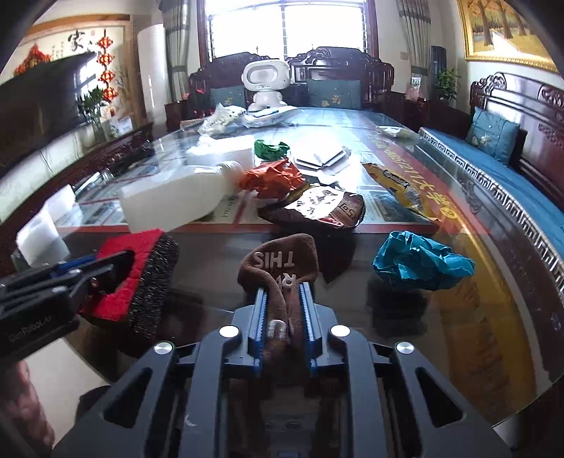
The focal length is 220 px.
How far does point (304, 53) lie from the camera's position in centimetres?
160.1

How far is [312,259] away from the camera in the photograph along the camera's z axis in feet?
0.40

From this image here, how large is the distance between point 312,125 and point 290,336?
634mm

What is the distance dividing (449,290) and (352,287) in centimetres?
8.2

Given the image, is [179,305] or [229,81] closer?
[179,305]

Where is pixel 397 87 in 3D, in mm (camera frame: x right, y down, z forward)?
(1189, -1519, 1576)

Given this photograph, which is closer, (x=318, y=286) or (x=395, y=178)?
(x=318, y=286)

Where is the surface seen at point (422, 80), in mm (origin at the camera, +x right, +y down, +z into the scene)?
(1242, -1368, 1209)

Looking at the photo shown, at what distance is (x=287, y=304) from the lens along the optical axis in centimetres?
10.9

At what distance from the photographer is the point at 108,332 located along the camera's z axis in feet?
0.27

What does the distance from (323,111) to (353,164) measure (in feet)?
2.63

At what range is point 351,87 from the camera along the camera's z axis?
5.321 feet

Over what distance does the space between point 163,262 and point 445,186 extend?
371mm

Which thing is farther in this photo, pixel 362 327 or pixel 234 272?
pixel 234 272

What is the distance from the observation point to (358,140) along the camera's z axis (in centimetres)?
45.2

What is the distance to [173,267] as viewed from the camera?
12.4 centimetres

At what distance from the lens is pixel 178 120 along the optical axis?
66.72 inches

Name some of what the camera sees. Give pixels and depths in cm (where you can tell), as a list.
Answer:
- brown snack bag [324,208]: 16.7 cm
- green paper ball [271,148]: 29.6 cm
- yellow wrapper [398,190]: 20.3 cm
- blue bench [494,176]
- crumpled blue paper [420,262]: 10.3 cm
- brown sock [279,257]: 12.4 cm
